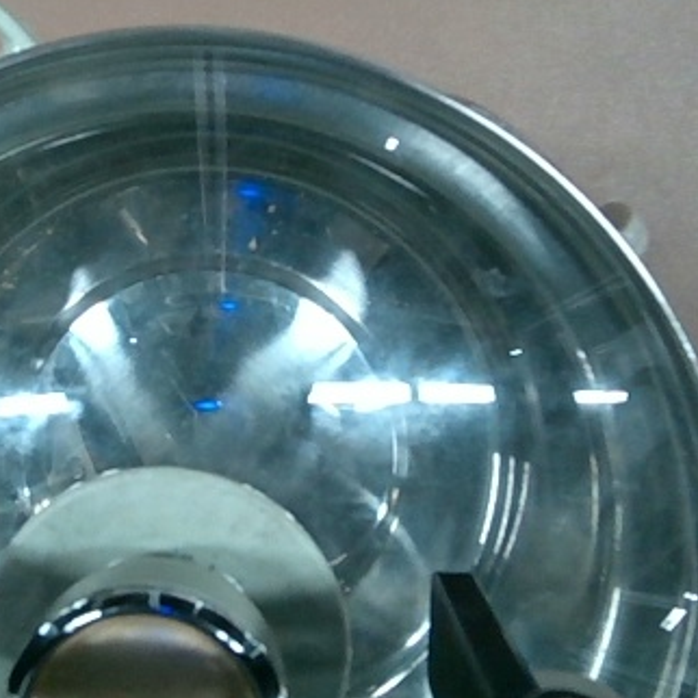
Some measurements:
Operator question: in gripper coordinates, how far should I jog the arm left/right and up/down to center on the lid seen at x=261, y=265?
Right 0.016 m, up 0.066 m.
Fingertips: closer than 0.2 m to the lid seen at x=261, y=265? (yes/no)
Yes.
